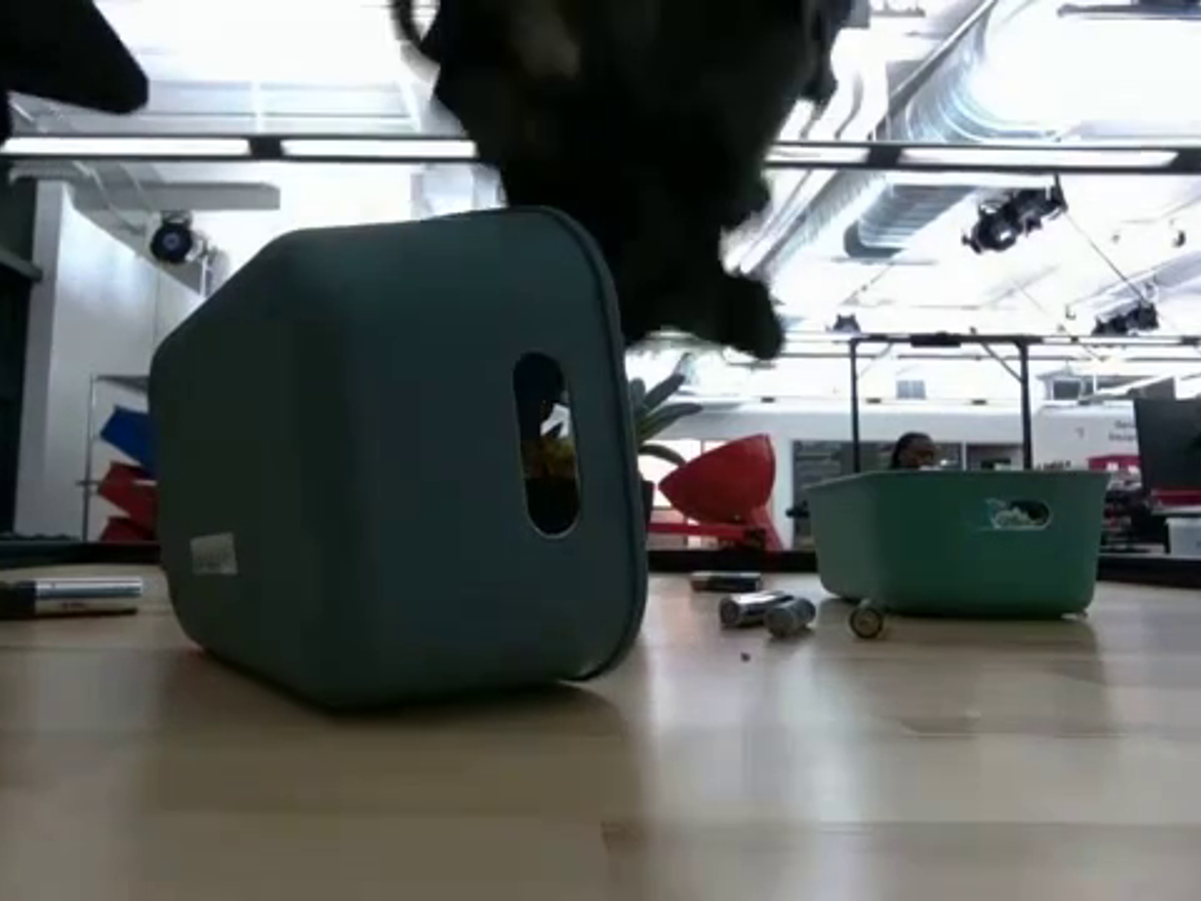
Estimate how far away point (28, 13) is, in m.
0.213
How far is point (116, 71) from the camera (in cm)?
22.4
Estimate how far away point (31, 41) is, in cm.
21.5
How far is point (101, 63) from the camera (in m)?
0.222
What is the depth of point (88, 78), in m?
0.223
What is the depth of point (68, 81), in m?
0.224
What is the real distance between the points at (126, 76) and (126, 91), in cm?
0.4
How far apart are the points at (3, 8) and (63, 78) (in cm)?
2.0
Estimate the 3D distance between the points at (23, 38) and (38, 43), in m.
0.003
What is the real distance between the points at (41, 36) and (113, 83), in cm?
1.9
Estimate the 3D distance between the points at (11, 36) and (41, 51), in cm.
0.7
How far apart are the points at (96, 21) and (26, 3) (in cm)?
1.7
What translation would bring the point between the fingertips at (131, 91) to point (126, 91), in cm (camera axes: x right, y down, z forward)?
0.0, 0.2, -0.4
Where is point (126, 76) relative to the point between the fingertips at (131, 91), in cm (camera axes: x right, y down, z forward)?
0.1, -0.2, -0.4
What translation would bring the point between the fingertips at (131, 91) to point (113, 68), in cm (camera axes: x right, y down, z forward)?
-0.2, -0.4, -0.6
